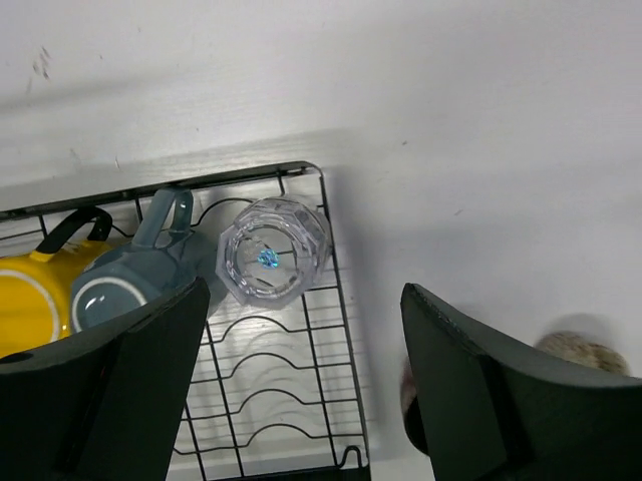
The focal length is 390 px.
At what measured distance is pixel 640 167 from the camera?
13.40 inches

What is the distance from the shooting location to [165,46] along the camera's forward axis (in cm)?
34.1

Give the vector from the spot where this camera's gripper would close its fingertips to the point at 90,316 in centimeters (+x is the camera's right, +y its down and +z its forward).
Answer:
(-13.0, 2.6, 8.2)

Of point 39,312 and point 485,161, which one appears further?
point 485,161

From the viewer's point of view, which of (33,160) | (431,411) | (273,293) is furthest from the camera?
(33,160)

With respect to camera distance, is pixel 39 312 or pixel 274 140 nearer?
pixel 39 312

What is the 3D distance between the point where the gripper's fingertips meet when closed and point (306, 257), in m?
0.10

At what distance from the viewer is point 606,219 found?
0.35 metres

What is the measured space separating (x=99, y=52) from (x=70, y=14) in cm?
3.9

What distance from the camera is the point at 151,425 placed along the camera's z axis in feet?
0.34

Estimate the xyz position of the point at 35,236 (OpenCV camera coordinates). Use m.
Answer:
(-0.256, -0.006, 0.350)

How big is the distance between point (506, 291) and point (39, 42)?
475 millimetres

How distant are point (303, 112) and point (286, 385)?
10.07 inches

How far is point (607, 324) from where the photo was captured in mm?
361

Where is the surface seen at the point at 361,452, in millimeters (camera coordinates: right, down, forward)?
(42, 208, 388)

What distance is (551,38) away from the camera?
0.33 metres

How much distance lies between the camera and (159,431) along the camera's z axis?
4.23 inches

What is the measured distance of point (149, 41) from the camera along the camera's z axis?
0.34 metres

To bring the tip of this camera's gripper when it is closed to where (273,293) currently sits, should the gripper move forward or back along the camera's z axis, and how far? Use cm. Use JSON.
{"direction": "forward", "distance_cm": 10.4}

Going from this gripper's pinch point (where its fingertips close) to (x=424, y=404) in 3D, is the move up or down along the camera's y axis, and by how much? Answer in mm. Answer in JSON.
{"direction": "down", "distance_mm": 32}

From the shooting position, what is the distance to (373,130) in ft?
1.13

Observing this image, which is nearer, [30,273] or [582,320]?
[30,273]

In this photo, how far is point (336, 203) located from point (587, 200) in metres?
0.22

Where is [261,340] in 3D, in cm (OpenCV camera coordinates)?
(-5.6, 9.3, 37.5)

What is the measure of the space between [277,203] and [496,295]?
230mm

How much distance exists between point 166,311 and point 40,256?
0.709ft

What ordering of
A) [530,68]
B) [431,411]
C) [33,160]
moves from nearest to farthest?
1. [431,411]
2. [530,68]
3. [33,160]
